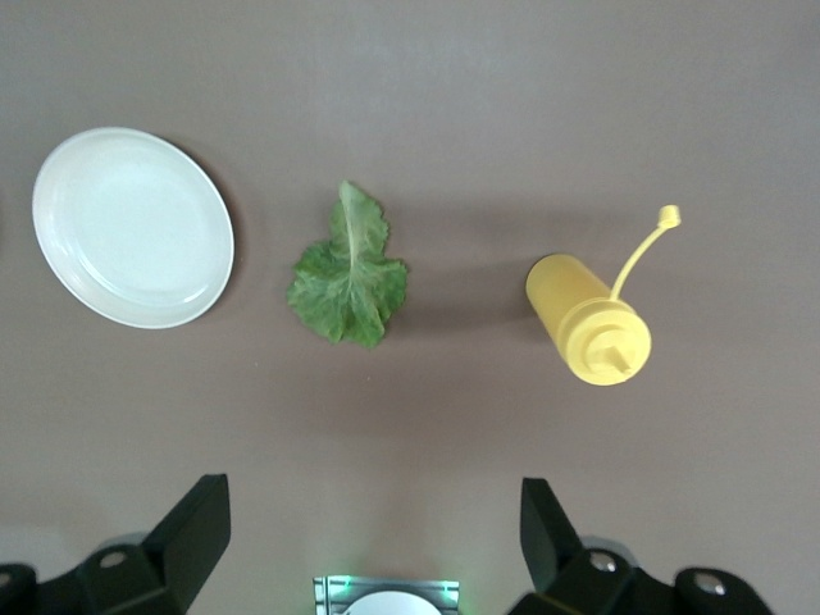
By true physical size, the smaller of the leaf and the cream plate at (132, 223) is the leaf.
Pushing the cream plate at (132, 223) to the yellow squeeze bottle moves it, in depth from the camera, closer
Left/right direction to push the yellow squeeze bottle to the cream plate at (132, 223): left.
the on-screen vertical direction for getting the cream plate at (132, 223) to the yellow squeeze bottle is down
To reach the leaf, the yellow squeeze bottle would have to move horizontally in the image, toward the left.
